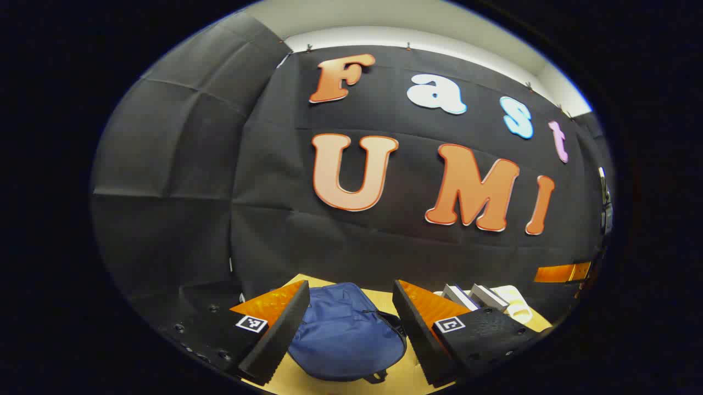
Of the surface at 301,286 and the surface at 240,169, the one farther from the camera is the surface at 240,169.
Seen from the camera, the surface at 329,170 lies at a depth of 0.662 m.
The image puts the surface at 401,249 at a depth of 0.634 m.
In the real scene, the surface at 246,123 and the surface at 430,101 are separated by 0.757 m, point to point.
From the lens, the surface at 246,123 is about 0.575 m away.
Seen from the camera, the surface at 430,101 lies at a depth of 0.543 m.
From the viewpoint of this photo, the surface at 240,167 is 0.585 m away.
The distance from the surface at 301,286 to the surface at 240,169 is 0.642 m.
